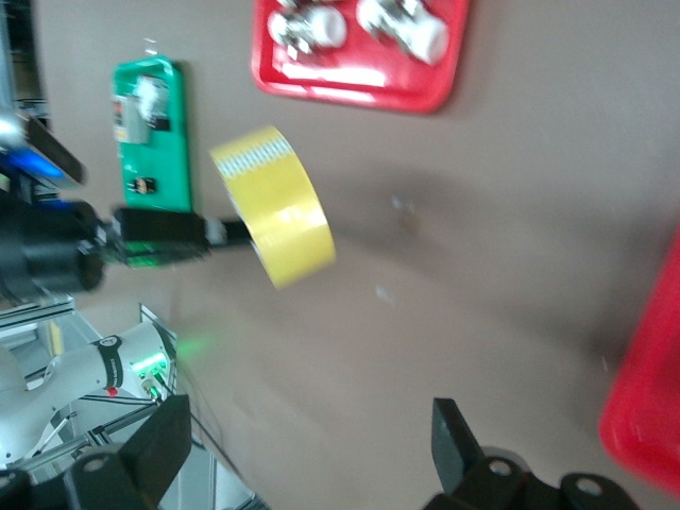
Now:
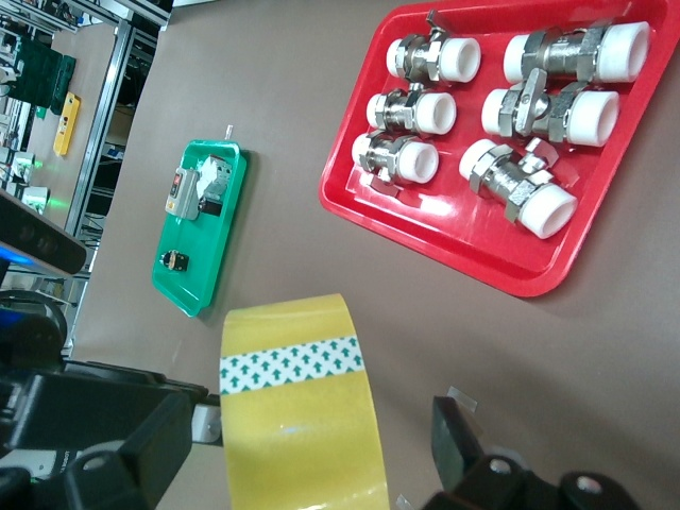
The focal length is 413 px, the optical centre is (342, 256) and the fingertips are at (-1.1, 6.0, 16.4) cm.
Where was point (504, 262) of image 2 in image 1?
[408, 91]
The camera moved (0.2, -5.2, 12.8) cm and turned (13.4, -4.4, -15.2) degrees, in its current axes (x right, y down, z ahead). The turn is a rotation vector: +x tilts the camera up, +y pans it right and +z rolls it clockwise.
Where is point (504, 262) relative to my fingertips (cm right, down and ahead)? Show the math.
Same point in image 1: (408, 91)
Lens distortion: small
Corrected for the turn = (408, 91) rotated by (-13.4, 4.4, 15.2) degrees = (463, 218)
Disparity in y = 218 - 262 = -44 px
Pixels from centre = 218 - 256 = -38 px
Depth = (focal length * move down - pixels from centre * move ahead) / disparity = (413 * (-5.2) - (-38) * 12.8) / (-44) = (-2147.6 - (-486.4)) / (-44) = -1661.2 / (-44) = 37.8 cm
Right of the camera = (x - centre x) * depth / focal length = (504 - 342) * 37.8 / 413 = 14.8 cm
Down from the camera = (y - centre y) * depth / focal length = (262 - 256) * 37.8 / 413 = 0.5 cm
Offset = (right, down, depth) - fingertips = (14.8, 0.5, 37.8) - (-1.1, 6.0, 16.4) = (15.9, -5.5, 21.4) cm
Between the fingers? no
